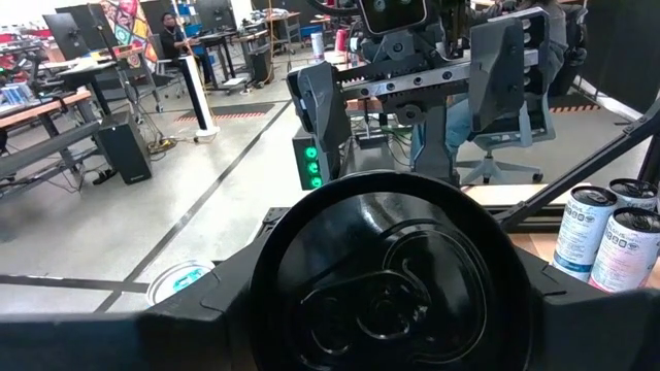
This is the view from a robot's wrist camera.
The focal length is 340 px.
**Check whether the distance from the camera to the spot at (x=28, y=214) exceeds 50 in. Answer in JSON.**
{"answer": true}

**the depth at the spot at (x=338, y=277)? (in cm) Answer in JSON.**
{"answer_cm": 7.5}

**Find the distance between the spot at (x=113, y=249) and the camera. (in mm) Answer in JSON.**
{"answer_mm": 2387}

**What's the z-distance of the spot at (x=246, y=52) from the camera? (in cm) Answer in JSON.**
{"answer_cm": 576.8}

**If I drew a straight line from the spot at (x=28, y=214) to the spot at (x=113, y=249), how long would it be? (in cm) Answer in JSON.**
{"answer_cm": 135.5}

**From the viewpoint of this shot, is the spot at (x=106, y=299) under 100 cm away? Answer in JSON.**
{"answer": false}

